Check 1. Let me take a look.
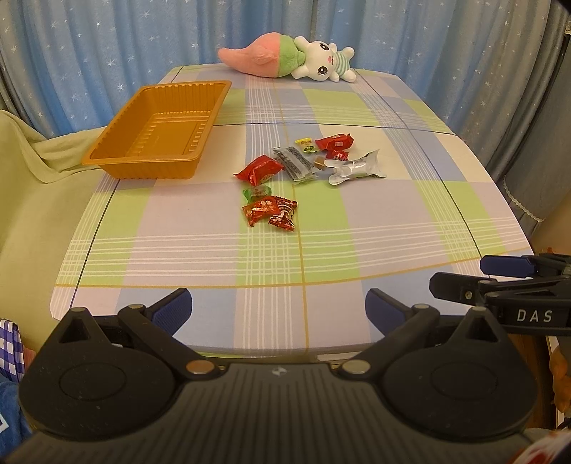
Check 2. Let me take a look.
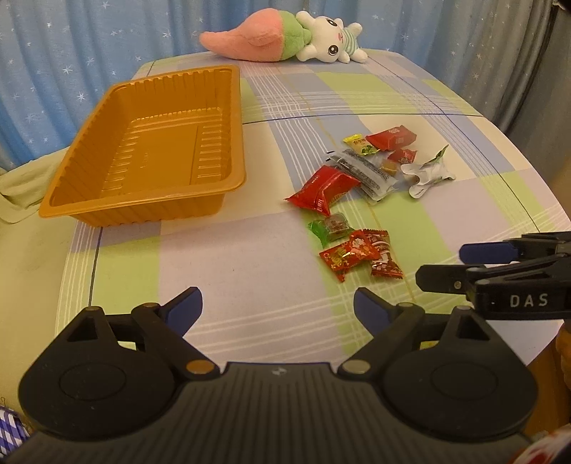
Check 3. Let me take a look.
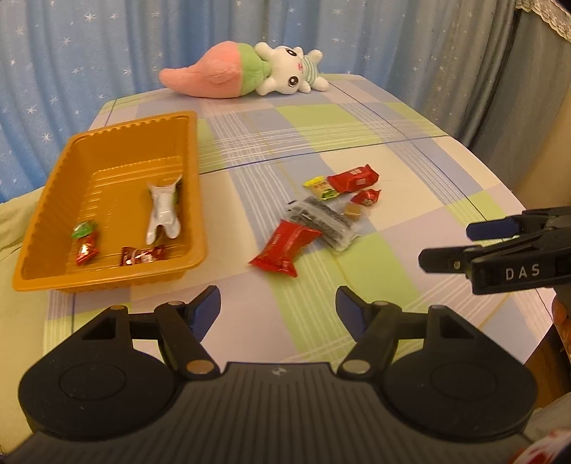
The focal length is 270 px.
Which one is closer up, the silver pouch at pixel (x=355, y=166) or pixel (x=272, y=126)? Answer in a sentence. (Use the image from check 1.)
The silver pouch at pixel (x=355, y=166) is closer to the camera.
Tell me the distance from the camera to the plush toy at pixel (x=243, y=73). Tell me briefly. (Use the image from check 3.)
Close to 47.6 cm.
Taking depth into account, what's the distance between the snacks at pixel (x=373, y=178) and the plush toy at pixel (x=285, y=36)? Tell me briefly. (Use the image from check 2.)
Straight line: 39.2 cm.
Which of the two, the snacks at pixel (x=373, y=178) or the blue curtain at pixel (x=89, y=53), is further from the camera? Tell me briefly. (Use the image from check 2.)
The blue curtain, I'd say.
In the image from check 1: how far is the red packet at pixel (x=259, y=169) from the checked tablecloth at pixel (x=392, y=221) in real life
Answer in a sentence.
That's roughly 21.1 cm.
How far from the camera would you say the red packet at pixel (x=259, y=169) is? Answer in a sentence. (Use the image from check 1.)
The red packet at pixel (x=259, y=169) sits about 38.6 cm away.
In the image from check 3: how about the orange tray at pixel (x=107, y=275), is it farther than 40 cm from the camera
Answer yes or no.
No
